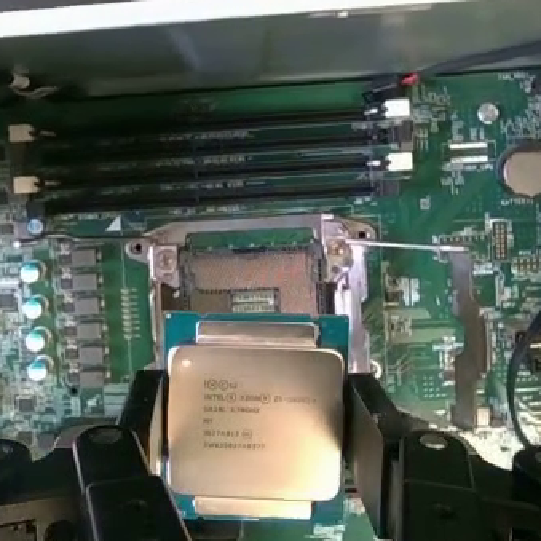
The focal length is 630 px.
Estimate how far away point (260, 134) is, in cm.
26.2
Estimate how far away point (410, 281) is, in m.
0.26
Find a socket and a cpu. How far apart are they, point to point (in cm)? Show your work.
Socket: at (248, 276), depth ~ 26.1 cm
Cpu: at (254, 420), depth ~ 13.9 cm
Offset in the image plane ~ 2.1 cm
Depth offset = 26.1 - 13.9 = 12.2 cm
Distance = sqrt(offset in the image plane**2 + depth offset**2) = sqrt(2.1**2 + 12.2**2) = 12.4 cm
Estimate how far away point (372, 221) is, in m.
0.26
